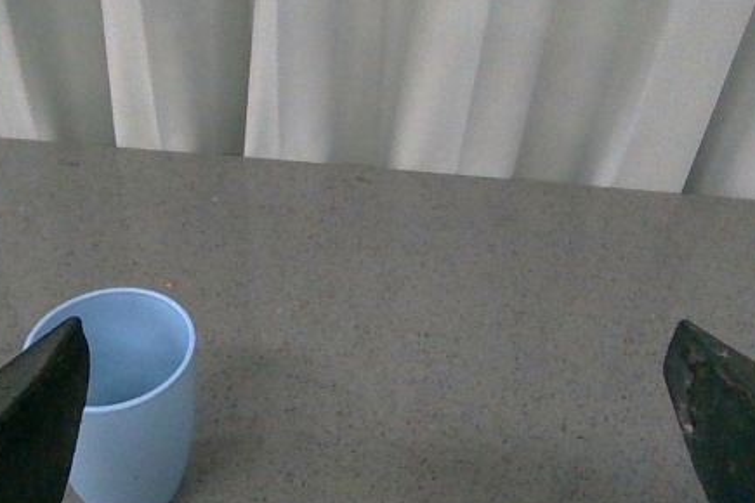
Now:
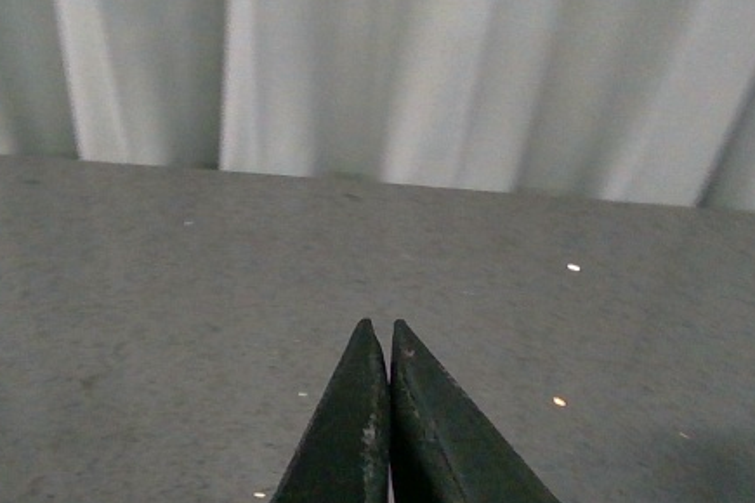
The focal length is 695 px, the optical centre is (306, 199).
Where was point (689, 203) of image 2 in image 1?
[675, 189]
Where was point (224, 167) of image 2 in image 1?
[247, 153]
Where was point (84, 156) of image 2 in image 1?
[119, 143]
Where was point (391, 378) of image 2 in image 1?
on the gripper
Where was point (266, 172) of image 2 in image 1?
[285, 158]
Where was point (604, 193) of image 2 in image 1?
[596, 179]
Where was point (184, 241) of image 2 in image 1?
[212, 214]
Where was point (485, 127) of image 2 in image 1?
[486, 116]
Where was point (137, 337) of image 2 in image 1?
[171, 289]
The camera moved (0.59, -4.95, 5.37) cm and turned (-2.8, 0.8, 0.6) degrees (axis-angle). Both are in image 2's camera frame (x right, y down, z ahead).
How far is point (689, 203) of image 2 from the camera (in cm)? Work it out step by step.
Same point in image 1: (675, 189)
Lens distortion: small
Without the rotation = (675, 189) rotated by (2.8, -0.8, -0.6) degrees = (663, 151)
Parallax in y = 151 − 203 = -52 px
Pixels from centre = 151 − 199 = -48 px
Depth = (focal length × move down − pixels from centre × move ahead) / parallax = (695 × (-4.95) − (-48) × 5.37) / (-52) = (-3440.25 − (-257.76)) / (-52) = -3182.49 / (-52) = 61.2 cm
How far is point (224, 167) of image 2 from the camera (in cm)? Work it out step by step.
Same point in image 1: (247, 153)
Lens distortion: small
Without the rotation = (247, 153) rotated by (2.8, -0.8, -0.6) degrees = (236, 119)
Parallax in y = 119 − 167 = -48 px
Pixels from centre = 119 − 199 = -80 px
Depth = (focal length × move down − pixels from centre × move ahead) / parallax = (695 × (-4.95) − (-80) × 5.37) / (-48) = (-3440.25 − (-429.6)) / (-48) = -3010.65 / (-48) = 62.7 cm
